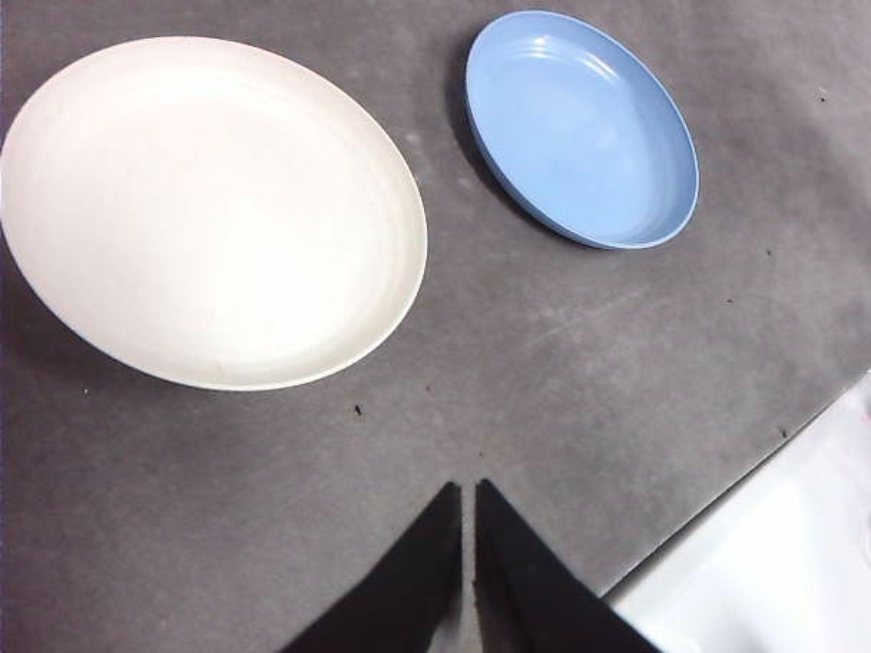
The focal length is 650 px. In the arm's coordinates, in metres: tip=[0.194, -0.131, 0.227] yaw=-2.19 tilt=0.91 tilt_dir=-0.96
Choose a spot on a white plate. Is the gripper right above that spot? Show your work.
White plate: pixel (211, 214)
Spot straight below the gripper: (292, 611)
Gap right in the image ≈ -0.067 m
Gap up in the image ≈ 0.190 m
Image right, in the arm's axes = (cos(yaw), sin(yaw)) = (cos(-2.19), sin(-2.19)) = (-0.580, -0.814)
Image up, in the arm's axes = (-sin(yaw), cos(yaw)) = (0.814, -0.580)
Move = gap right × image right + gap up × image up = -0.067 × (-0.580, -0.814) + 0.190 × (0.814, -0.580) = (0.194, -0.056) m
Target = tip + move = (0.194, -0.131) + (0.194, -0.056) = (0.388, -0.187) m
Distance to move = √(0.194² + (-0.056)²) = 0.202 m
Lined up (within 0.02 m)? 0.202 ≥ 0.02, so no
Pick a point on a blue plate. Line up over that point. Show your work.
Blue plate: pixel (580, 132)
Spot straight below the gripper: (292, 611)
Gap right in the image ≈ 0.175 m
Gap up in the image ≈ 0.346 m
Image right, in the arm's axes = (cos(yaw), sin(yaw)) = (cos(-2.19), sin(-2.19)) = (-0.580, -0.814)
Image up, in the arm's axes = (-sin(yaw), cos(yaw)) = (0.814, -0.580)
Move = gap right × image right + gap up × image up = 0.175 × (-0.580, -0.814) + 0.346 × (0.814, -0.580) = (0.180, -0.343) m
Target = tip + move = (0.194, -0.131) + (0.180, -0.343) = (0.374, -0.474) m
Distance to move = √(0.180² + (-0.343)²) = 0.387 m
Lined up before moving (within 0.02 m)? 0.387 ≥ 0.02, so no
